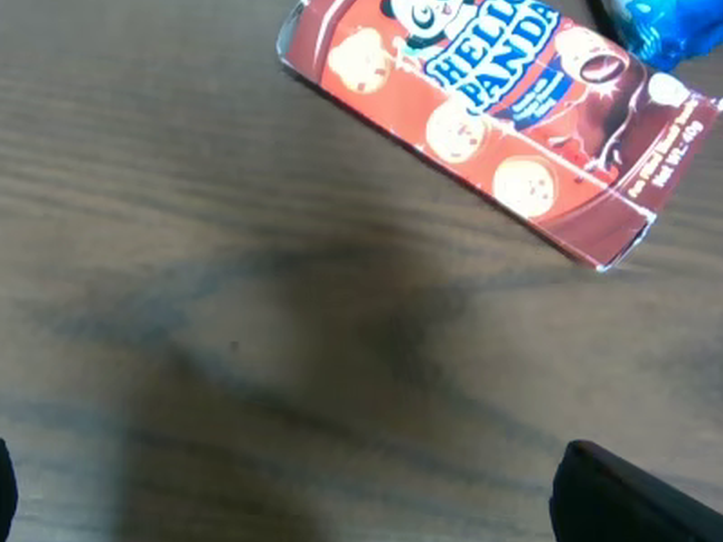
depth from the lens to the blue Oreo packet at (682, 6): 8.8 in
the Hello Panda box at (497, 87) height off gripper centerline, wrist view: up by 1.5 in
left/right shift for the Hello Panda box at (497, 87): right by 2.9 in
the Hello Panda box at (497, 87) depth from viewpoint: 7.8 in
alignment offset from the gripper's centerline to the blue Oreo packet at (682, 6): right by 6.1 in / up by 2.5 in
